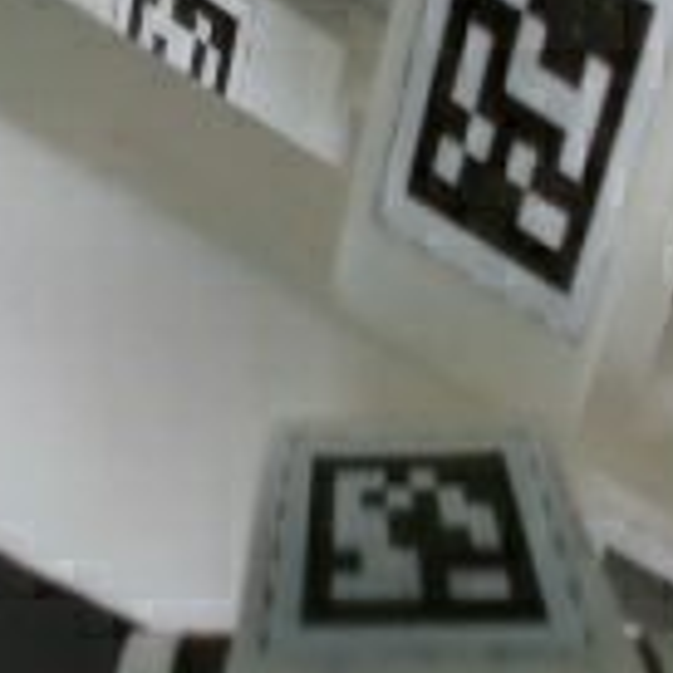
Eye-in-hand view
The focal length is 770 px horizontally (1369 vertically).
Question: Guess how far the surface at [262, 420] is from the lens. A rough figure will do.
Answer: about 0.08m

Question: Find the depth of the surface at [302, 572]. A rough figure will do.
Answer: about 0.06m

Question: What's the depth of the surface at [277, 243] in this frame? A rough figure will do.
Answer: about 0.08m

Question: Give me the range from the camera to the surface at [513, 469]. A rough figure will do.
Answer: about 0.07m

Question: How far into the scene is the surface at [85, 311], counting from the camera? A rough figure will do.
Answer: about 0.08m

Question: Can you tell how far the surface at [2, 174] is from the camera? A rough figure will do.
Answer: about 0.08m

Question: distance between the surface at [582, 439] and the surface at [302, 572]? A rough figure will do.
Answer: about 0.04m

